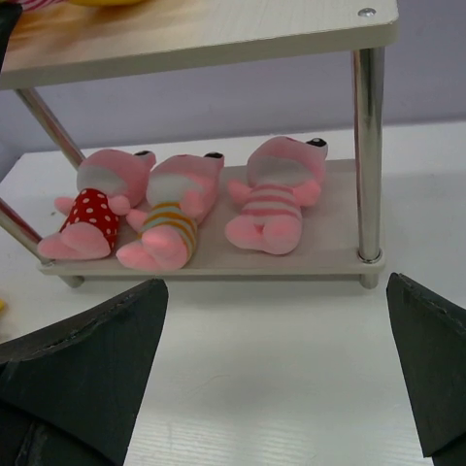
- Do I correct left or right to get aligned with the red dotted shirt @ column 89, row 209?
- Left.
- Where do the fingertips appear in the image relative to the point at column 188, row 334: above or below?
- Above.
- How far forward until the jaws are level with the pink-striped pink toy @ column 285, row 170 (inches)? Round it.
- 11 inches.
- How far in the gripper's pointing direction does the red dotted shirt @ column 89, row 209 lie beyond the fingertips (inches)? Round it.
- 11 inches.
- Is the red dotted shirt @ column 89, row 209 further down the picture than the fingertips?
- No.
